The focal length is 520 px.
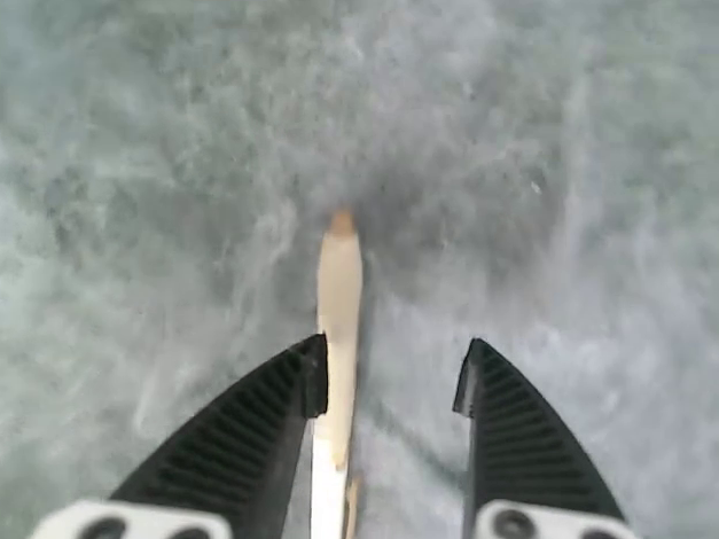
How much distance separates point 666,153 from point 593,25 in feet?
0.111

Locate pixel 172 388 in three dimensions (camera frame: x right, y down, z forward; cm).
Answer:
(-5.4, 3.4, 15.0)

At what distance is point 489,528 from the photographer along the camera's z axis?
7.3 centimetres

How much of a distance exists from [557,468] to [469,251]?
5.7cm

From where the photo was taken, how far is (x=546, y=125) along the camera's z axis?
0.114 m

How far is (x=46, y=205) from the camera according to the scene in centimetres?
12.5

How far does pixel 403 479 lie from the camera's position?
16.7 cm

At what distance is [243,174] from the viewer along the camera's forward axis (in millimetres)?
120

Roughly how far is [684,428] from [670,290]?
5.1 centimetres

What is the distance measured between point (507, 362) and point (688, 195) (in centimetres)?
5.9

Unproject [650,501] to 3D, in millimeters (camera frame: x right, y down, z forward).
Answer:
(97, 77, 171)

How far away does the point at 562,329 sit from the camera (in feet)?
0.455

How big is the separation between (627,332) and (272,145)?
0.105 meters

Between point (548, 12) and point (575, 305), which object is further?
point (575, 305)

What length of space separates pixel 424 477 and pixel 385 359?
0.049 meters

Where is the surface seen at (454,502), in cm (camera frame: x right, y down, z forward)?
(3.2, 7.8, 17.2)

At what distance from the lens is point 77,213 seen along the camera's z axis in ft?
0.413

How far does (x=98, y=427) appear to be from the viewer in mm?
158

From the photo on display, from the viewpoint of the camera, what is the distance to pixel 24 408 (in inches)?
6.10

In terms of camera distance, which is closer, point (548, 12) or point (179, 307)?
point (548, 12)
